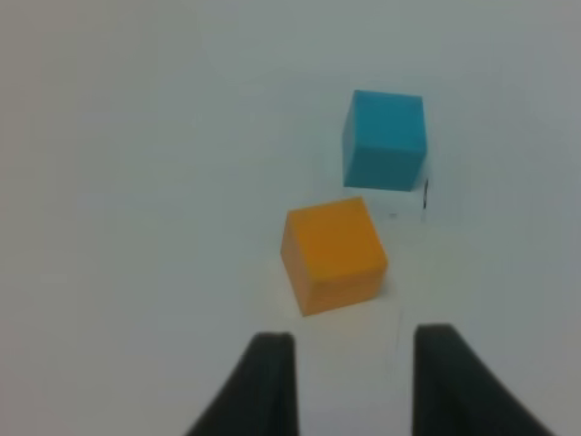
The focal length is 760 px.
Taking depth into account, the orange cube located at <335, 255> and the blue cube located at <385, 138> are 8 centimetres apart.
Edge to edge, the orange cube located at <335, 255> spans 5 centimetres.
